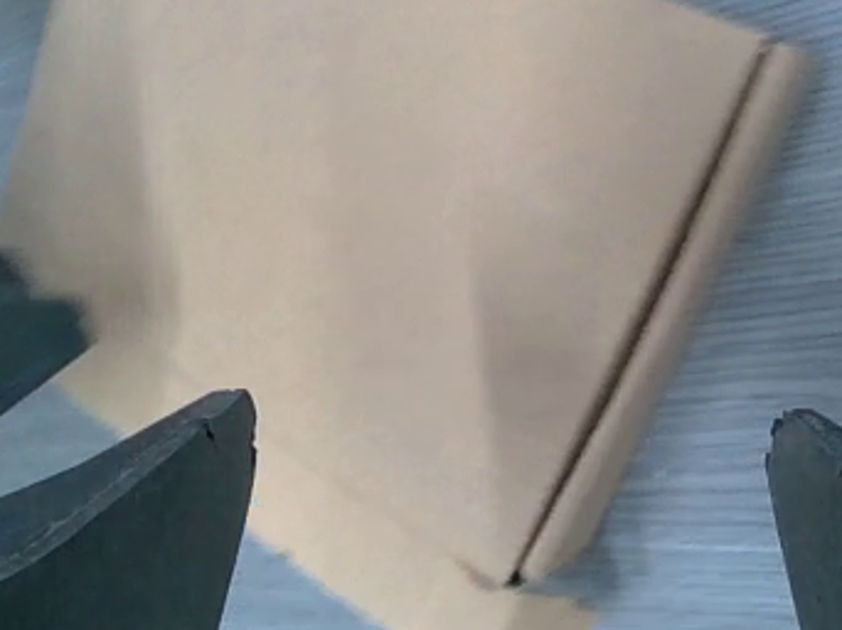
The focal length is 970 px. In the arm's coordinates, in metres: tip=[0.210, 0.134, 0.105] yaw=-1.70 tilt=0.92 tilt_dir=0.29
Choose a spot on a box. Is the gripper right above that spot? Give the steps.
Box: at (350, 210)
Going straight down, the gripper lands at: (661, 377)
Offset right in the image ~ -0.072 m
Offset up in the image ~ 0.036 m
Image right, in the arm's axes = (cos(yaw), sin(yaw)) = (cos(-1.70), sin(-1.70)) = (-0.129, -0.992)
Image up, in the arm's axes = (-sin(yaw), cos(yaw)) = (0.992, -0.129)
Move = offset right * image right + offset up * image up = -0.072 * (-0.129, -0.992) + 0.036 * (0.992, -0.129) = (0.045, 0.067) m
Target = tip + move = (0.210, 0.134) + (0.045, 0.067) = (0.255, 0.201) m
Length of the move = sqrt(0.045**2 + 0.067**2) = 0.081 m
Lined up (within 0.02 m)? 0.081 >= 0.02, so no
